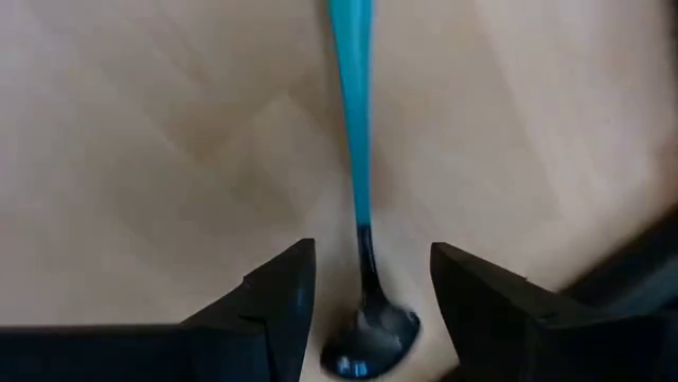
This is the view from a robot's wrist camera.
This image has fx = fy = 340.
How deep is the blue-handled spoon near (356, 191) relative to the fingertips, in the gripper's pointing direction? Tell me briefly.

Roughly 0.9 cm.

what correction lines the end effector up with the blue-handled spoon near (356, 191)? horizontal and vertical
Tell me briefly.

Approximately 0.6 cm to the left and 1.7 cm up.

